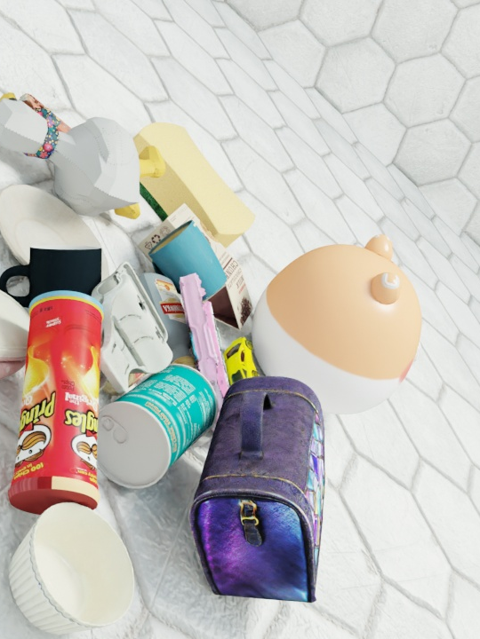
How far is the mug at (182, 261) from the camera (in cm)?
122.6
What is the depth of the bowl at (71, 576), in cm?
73.9
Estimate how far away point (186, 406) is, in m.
1.053
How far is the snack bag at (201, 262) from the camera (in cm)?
130.8
